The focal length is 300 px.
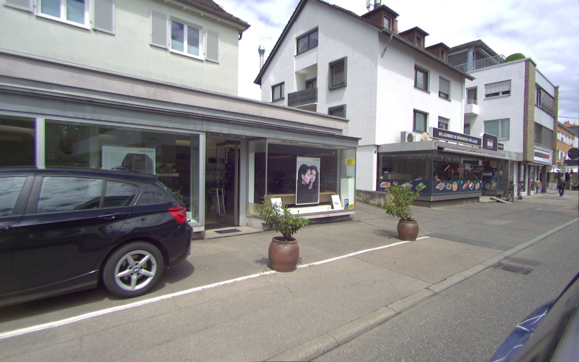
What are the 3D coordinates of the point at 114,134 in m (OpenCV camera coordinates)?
(-6.01, -1.47, 10.52)

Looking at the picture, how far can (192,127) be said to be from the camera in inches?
234

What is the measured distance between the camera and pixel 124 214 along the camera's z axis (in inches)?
133

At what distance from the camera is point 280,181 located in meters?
11.4

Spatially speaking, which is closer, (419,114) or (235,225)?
(235,225)

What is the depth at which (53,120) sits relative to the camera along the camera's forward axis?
5253 millimetres

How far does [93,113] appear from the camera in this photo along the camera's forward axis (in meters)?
4.92

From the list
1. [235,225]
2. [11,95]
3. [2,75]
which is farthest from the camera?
[235,225]

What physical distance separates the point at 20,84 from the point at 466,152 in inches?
706

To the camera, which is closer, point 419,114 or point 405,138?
point 405,138

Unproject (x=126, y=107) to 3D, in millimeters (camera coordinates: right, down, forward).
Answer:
(-2784, -1169, 5225)

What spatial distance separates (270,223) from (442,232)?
456cm

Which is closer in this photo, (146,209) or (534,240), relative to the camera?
(146,209)

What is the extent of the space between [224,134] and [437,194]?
442 inches

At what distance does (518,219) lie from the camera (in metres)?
10.7

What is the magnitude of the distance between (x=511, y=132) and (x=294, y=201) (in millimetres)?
25357

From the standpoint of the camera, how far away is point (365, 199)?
489 inches

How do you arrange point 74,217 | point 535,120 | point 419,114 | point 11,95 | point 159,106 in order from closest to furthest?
1. point 74,217
2. point 11,95
3. point 159,106
4. point 419,114
5. point 535,120

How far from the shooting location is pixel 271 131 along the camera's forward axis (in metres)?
7.18

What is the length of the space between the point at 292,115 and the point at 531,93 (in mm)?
25368

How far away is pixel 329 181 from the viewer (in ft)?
33.8

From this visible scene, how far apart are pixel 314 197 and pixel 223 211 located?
327 centimetres

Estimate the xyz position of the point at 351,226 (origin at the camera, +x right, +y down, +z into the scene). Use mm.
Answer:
(1777, 1283, 8126)
